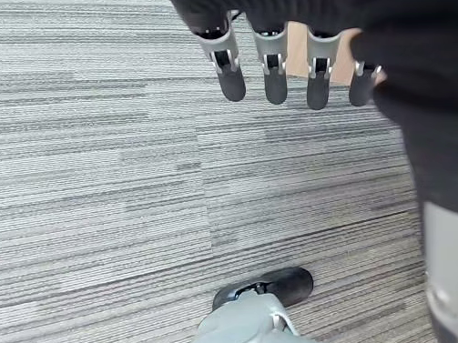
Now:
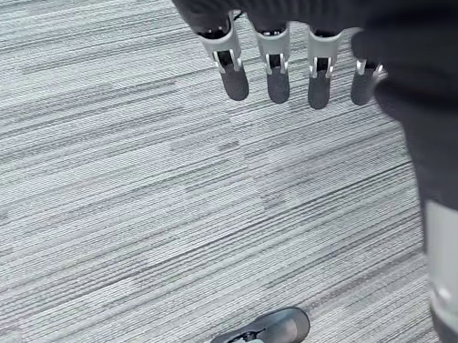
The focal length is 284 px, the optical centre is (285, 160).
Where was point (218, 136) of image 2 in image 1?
[179, 154]
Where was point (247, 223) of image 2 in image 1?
[187, 259]
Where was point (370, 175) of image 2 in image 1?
[335, 225]
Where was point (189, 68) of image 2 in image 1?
[166, 73]
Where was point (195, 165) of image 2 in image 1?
[144, 181]
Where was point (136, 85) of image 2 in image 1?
[100, 79]
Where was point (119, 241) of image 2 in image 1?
[33, 256]
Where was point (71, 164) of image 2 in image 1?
[1, 155]
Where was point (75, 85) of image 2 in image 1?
[31, 67]
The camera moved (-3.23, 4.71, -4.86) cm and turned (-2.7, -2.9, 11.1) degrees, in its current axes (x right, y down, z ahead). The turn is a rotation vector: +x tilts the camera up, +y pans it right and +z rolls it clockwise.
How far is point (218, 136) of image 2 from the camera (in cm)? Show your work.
In image 1: (179, 154)
Lens distortion: small
With the camera's turn undone = (179, 154) rotated by (2.7, 2.9, -11.1) degrees = (194, 160)
Parallax in x = 194 - 218 = -24 px
Pixels from centre = 194 - 285 = -91 px
Depth = (focal length · move right - pixels from centre · move ahead) / parallax = (284 · (-3.23) - (-91) · (-4.86)) / (-24) = (-917.32 - 442.26) / (-24) = -1359.58 / (-24) = 56.6 cm
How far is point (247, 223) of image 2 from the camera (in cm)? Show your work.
In image 1: (187, 259)
Lens distortion: small
With the camera's turn undone = (187, 259) rotated by (2.7, 2.9, -11.1) degrees = (223, 258)
Parallax in y = 258 - 223 = 35 px
Pixels from centre = 258 - 160 = 98 px
Depth = (focal length · move down - pixels from centre · move ahead) / parallax = (284 · 4.71 - 98 · (-4.86)) / 35 = (1337.64 - (-476.28)) / 35 = 1813.92 / 35 = 51.8 cm
